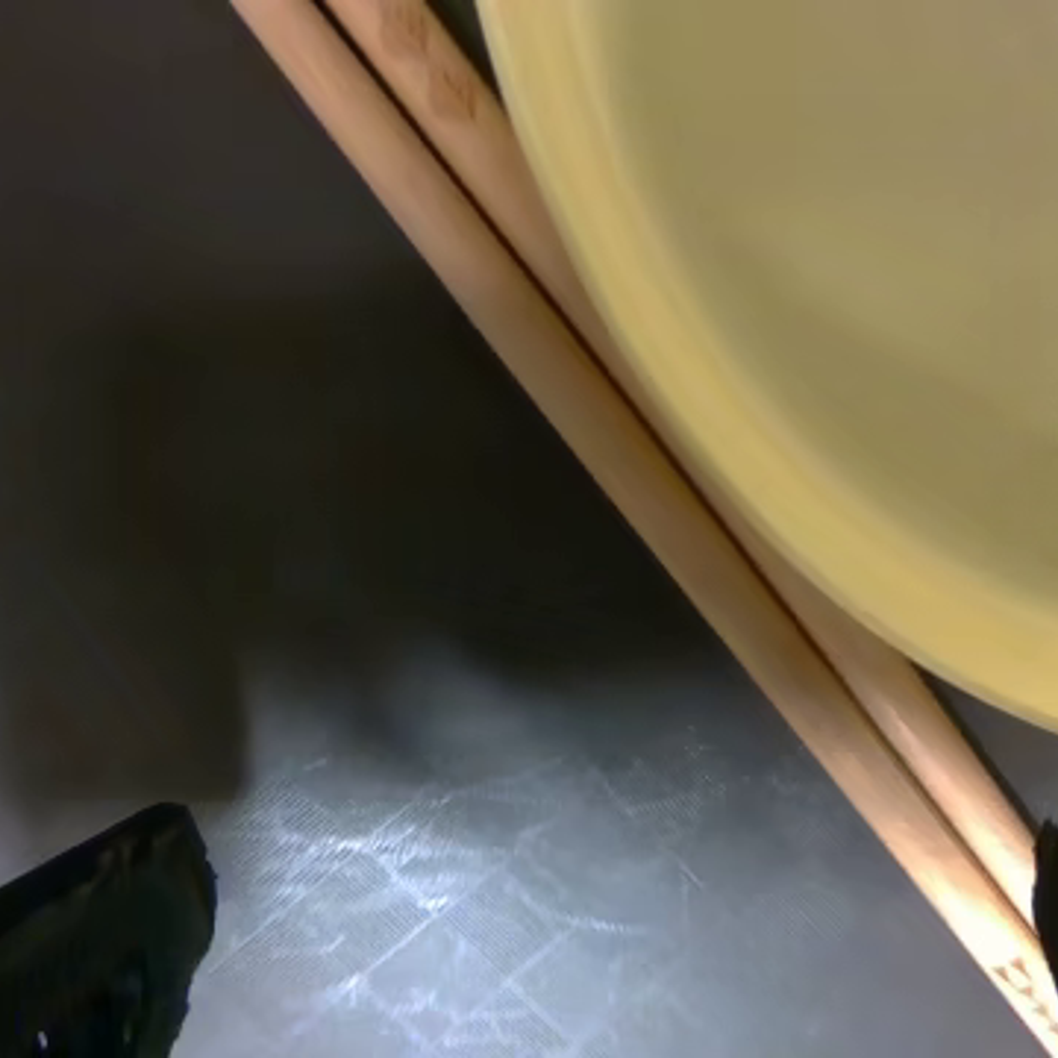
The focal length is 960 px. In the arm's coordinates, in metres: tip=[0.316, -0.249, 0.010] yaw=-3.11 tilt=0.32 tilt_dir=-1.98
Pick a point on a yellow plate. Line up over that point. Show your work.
Yellow plate: at (762, 280)
Where the gripper would land: (586, 790)
Gap right in the picture ≈ 0.019 m
Gap up in the picture ≈ 0.058 m
Picture right, in the arm's axes = (cos(yaw), sin(yaw)) = (cos(-3.11), sin(-3.11)) = (-1.000, -0.032)
Picture up, in the arm's axes = (-sin(yaw), cos(yaw)) = (0.032, -1.000)
Move = gap right × picture right + gap up × picture up = 0.019 × (-1.000, -0.032) + 0.058 × (0.032, -1.000) = (-0.017, -0.059) m
Target = tip + move = (0.316, -0.249) + (-0.017, -0.059) = (0.299, -0.308) m
Length of the move = √((-0.017)² + (-0.059)²) = 0.061 m
Already lined up (within 0.02 m)? 0.061 ≥ 0.02, so no
